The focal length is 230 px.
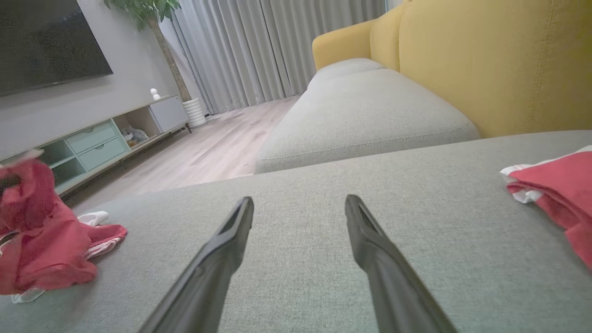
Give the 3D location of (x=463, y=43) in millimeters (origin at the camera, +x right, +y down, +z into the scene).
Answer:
(445, -379, 589)

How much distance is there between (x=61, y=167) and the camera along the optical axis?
1677 millimetres

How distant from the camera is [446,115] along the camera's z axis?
52.4 centimetres

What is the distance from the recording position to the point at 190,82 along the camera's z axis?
3436 millimetres

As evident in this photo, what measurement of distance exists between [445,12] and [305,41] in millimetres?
2922

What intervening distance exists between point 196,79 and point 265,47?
1251mm

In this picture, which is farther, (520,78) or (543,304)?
(520,78)

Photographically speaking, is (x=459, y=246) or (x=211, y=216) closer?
(x=459, y=246)

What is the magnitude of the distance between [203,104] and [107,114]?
68.53 inches

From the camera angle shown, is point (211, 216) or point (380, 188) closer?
point (380, 188)

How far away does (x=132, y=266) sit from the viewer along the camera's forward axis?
26.6 centimetres

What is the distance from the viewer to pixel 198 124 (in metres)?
3.208

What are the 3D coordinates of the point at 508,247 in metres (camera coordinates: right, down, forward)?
(0.164, 0.048, 0.171)

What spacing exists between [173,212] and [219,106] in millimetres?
3879

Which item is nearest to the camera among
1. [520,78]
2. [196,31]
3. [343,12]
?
[520,78]

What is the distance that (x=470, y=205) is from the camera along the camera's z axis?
21.7 centimetres

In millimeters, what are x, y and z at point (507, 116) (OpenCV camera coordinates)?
(445, -146, 466)

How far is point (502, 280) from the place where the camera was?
15.2 centimetres

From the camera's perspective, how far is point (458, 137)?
1.581ft

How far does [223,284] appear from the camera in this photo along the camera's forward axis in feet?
0.237

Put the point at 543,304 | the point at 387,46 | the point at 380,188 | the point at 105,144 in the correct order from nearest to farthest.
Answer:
the point at 543,304 < the point at 380,188 < the point at 387,46 < the point at 105,144

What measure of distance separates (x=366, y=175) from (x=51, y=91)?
271.6 cm

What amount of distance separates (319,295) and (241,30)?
12.779 ft
